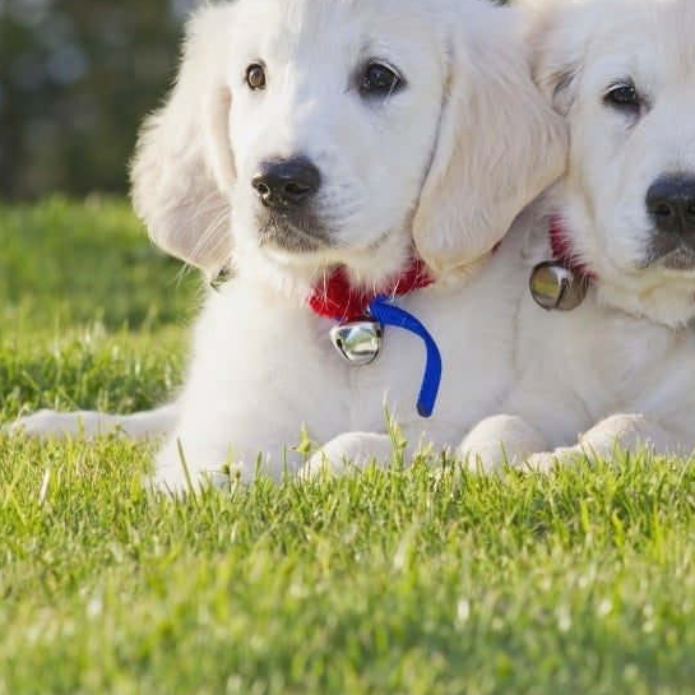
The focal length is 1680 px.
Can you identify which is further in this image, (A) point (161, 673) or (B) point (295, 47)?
(B) point (295, 47)

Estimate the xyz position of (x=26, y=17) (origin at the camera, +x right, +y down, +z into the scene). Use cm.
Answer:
(-388, -399, 2031)

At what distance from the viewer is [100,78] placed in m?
20.2

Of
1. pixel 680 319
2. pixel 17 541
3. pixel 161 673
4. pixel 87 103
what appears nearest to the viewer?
pixel 161 673

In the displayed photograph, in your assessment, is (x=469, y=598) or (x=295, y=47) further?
(x=295, y=47)

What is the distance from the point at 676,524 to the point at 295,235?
1.05m

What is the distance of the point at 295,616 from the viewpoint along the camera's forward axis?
2.76 m

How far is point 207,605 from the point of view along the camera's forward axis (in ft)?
9.16

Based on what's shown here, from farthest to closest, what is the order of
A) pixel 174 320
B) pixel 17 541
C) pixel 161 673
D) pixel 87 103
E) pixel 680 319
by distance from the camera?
1. pixel 87 103
2. pixel 174 320
3. pixel 680 319
4. pixel 17 541
5. pixel 161 673

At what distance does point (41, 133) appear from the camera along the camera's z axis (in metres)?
20.3

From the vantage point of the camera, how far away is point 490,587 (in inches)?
115

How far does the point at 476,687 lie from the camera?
2.61 m

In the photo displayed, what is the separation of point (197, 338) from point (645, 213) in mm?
1354

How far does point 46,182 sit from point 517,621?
1778 centimetres

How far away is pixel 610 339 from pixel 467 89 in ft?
2.33

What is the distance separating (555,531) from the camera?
323 centimetres

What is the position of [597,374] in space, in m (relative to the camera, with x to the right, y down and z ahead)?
(0.60, 0.07, 4.04)

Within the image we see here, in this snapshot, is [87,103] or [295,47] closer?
[295,47]

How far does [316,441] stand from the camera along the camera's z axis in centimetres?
395

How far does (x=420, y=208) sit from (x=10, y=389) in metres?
1.69

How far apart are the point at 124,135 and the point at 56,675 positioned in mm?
17666

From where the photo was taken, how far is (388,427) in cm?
379

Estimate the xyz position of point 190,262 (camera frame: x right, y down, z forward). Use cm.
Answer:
(-39, -21, 419)
